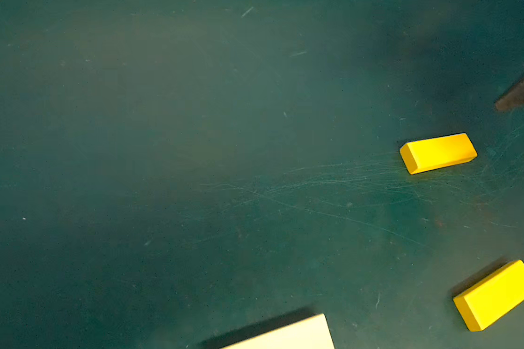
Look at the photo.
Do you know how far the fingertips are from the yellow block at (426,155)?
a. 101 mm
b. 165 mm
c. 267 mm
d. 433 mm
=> c
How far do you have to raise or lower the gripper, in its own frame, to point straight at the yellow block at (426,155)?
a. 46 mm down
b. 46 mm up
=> a
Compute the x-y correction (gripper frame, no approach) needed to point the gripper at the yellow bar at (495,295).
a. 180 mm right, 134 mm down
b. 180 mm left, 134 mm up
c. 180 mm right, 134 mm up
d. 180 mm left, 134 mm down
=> a
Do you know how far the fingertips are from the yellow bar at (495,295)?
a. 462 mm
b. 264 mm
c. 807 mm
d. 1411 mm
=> b
